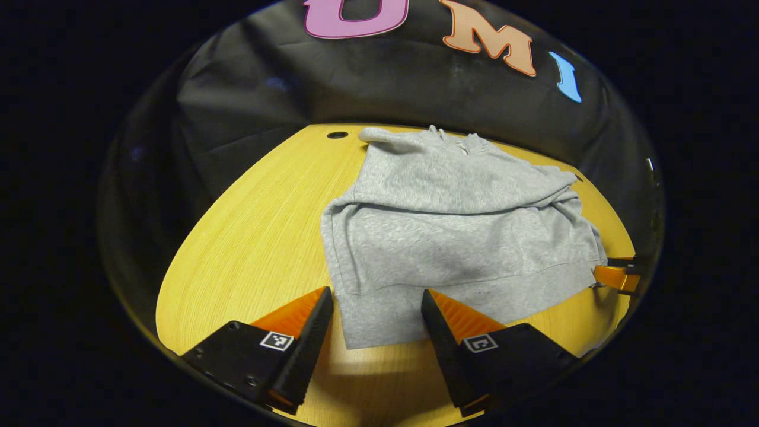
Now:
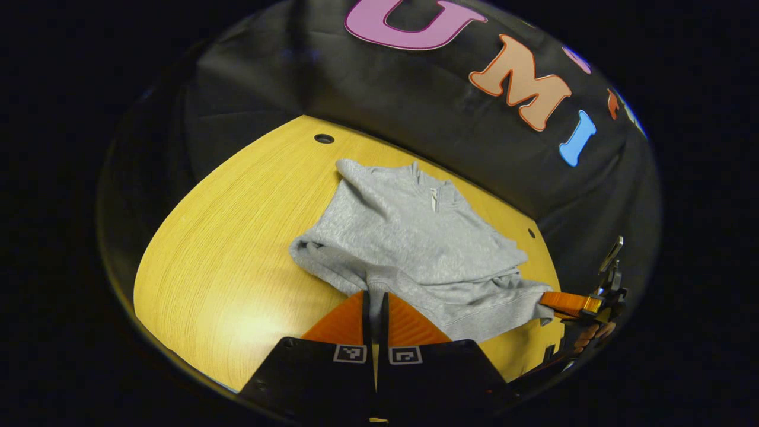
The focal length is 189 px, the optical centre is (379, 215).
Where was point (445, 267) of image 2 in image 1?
[501, 191]
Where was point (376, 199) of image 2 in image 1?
[409, 143]
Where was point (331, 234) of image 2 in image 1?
[373, 184]
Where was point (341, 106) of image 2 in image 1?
[344, 99]
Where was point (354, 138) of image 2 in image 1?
[367, 124]
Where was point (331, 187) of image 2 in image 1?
[361, 157]
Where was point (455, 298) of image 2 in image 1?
[527, 221]
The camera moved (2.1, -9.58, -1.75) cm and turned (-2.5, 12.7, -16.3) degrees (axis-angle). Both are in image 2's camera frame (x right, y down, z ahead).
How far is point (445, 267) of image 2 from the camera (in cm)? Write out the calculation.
Match in image 1: (501, 191)
Lens distortion: too large to triangulate
Estimated depth ≈ 26.7 cm
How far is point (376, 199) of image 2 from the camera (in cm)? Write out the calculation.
Match in image 1: (409, 143)
Lens distortion: too large to triangulate
Estimated depth ≈ 26.6 cm
